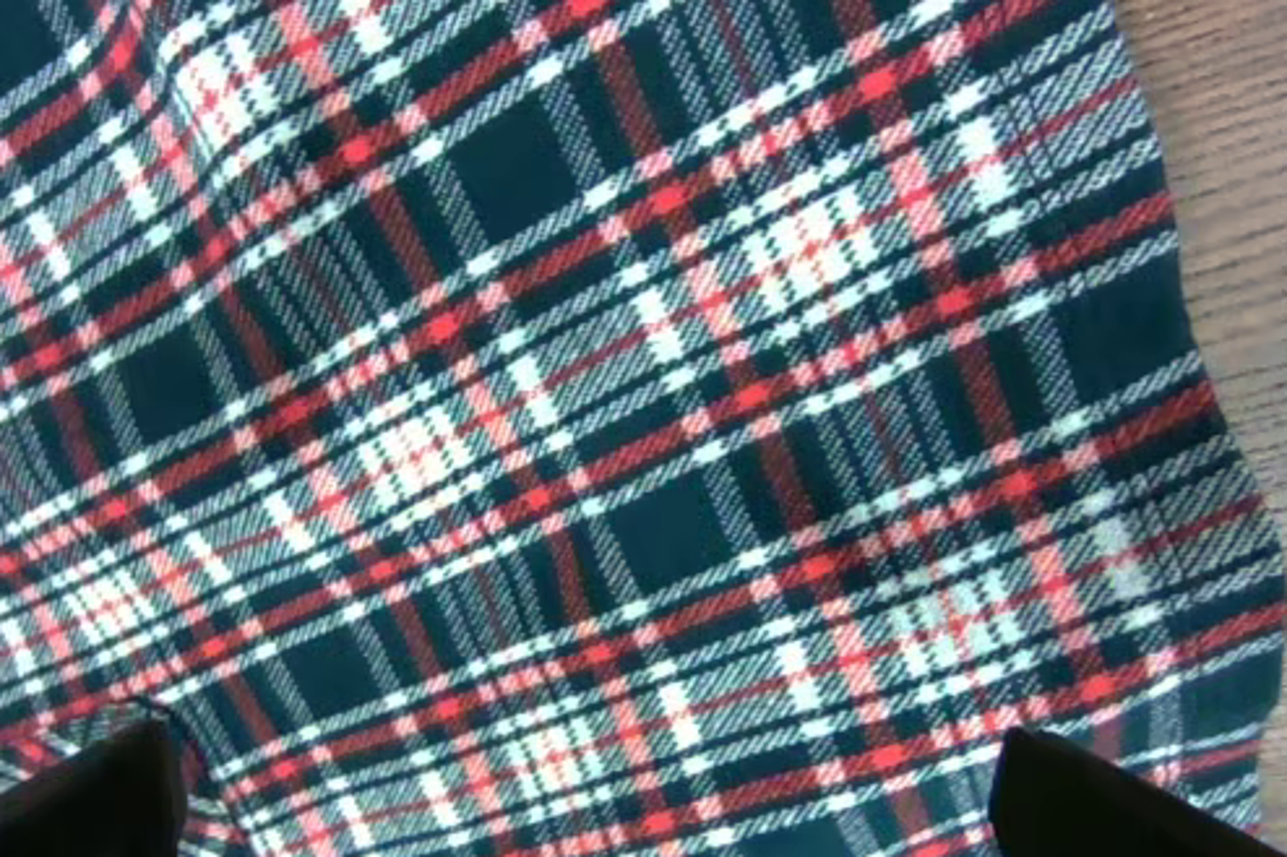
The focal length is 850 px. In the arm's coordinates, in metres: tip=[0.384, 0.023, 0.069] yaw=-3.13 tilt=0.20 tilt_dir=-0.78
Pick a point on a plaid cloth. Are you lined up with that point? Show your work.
Plaid cloth: pixel (496, 394)
Spot straight below the gripper: (663, 521)
Gap right in the image ≈ -0.033 m
Gap up in the image ≈ 0.024 m
Image right, in the arm's axes = (cos(yaw), sin(yaw)) = (cos(-3.13), sin(-3.13)) = (-1.000, -0.012)
Image up, in the arm's axes = (-sin(yaw), cos(yaw)) = (0.012, -1.000)
Move = gap right · image right + gap up · image up = -0.033 · (-1.000, -0.012) + 0.024 · (0.012, -1.000) = (0.033, -0.024) m
New position = tip + move = (0.384, 0.023) + (0.033, -0.024) = (0.417, -0.001) m
Length of the move = √(0.033² + (-0.024)²) = 0.041 m
Lined up (within 0.02 m)? 0.041 ≥ 0.02, so no
